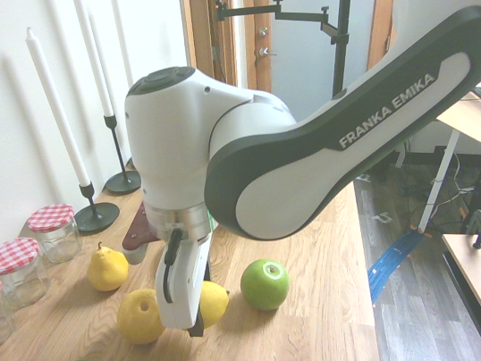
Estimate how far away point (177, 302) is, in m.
0.364
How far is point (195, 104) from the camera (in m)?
0.332
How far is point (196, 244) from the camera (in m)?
0.405
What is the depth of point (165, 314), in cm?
37.2
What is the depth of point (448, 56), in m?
0.257
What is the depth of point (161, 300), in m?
0.365
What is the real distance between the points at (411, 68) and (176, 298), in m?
0.296
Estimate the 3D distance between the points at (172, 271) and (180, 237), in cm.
3.9
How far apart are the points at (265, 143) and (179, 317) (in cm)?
21.9
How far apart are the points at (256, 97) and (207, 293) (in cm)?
32.7
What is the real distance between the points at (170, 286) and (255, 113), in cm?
18.7
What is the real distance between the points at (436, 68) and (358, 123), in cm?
6.7
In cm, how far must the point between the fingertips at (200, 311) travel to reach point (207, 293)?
3.0
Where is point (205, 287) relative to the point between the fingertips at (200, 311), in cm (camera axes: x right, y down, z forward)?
0.5, -3.0, 1.6
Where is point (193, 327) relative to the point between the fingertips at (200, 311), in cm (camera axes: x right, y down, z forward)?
-0.6, 0.3, -4.4
